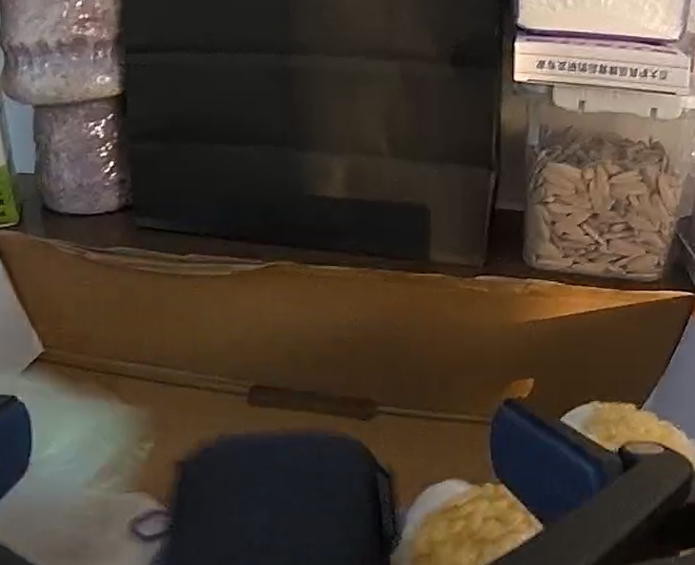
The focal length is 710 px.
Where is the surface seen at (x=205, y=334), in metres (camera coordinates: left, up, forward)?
(0.063, -0.024, 0.312)

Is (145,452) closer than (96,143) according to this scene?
Yes

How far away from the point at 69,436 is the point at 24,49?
312mm

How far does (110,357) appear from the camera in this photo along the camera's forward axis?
0.331 meters

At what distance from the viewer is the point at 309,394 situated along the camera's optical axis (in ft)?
1.030

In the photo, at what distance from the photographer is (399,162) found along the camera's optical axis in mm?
440

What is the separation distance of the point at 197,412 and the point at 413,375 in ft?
0.317

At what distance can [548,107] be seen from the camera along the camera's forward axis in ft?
1.289

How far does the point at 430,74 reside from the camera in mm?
411

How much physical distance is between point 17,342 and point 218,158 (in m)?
0.205

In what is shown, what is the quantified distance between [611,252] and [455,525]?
11.52 inches

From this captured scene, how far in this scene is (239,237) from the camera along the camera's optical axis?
494mm

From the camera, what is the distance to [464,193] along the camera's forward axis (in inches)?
17.08

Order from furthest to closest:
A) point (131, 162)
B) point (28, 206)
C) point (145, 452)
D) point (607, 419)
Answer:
point (28, 206), point (131, 162), point (145, 452), point (607, 419)

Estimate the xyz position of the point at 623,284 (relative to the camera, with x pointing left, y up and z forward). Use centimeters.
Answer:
(-17.3, -0.3, 42.0)

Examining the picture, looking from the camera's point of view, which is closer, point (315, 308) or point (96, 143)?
point (315, 308)

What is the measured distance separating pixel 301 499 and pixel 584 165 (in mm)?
280

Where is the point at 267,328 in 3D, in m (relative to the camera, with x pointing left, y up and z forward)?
(0.034, -0.020, 0.304)

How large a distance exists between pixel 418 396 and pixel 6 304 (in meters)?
0.200

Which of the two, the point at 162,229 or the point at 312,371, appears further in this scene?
the point at 162,229

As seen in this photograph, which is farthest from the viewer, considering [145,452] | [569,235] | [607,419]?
[569,235]

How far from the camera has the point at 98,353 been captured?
332 millimetres

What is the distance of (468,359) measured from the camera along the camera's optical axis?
293 millimetres
